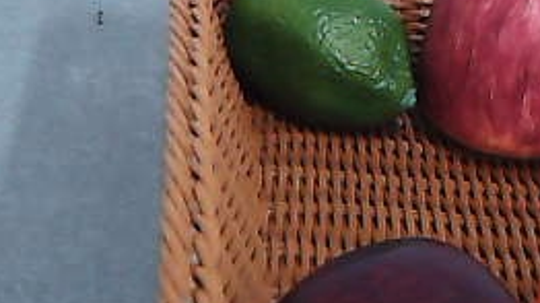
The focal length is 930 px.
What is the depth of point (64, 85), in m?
0.41
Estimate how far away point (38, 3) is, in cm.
47.5
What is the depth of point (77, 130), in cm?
37.9
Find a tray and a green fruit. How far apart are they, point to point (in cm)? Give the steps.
Tray: at (271, 194), depth ≈ 33.5 cm
Green fruit: at (316, 44), depth ≈ 34.7 cm
Gap across the image ≈ 5.8 cm
Depth gap = 34.7 − 33.5 = 1.2 cm
Total distance = √(gap across the image² + depth gap²) = √(5.8² + 1.2²) = 5.9 cm
